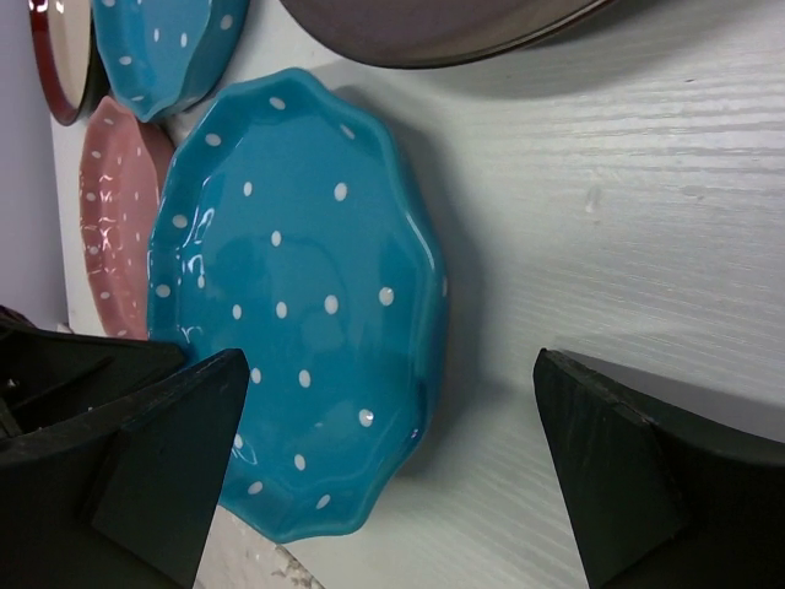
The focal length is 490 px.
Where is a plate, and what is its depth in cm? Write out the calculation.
Position in the image: (294, 295)
Opposite edges: (223, 90), (372, 507)
Apparent size = √((372 - 223)² + (507 - 90)²) = 443 px
Real size ≈ 18.4 cm
Depth = focal length · real size / apparent size = 490 · 18.4 / 443 = 20.4 cm
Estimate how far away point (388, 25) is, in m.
0.146
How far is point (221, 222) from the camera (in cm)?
24.9
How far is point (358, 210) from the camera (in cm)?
18.1
